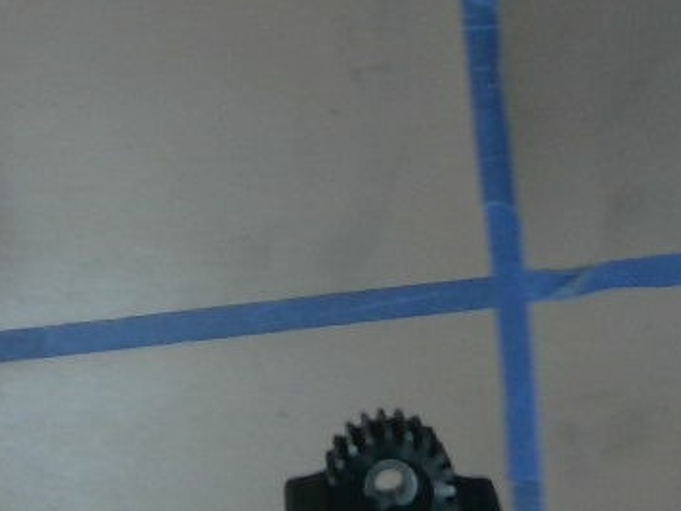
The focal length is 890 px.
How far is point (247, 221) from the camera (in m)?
0.26
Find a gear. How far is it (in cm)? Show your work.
Location: (389, 466)
Edges: (329, 481), (452, 481)
Apparent size = 452 - 329 = 123 px
Actual size ≈ 2.1 cm
Depth = focal length * actual size / apparent size = 890 * 2.1 / 123 = 15.2 cm
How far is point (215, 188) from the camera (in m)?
0.26
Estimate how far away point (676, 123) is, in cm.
25.7
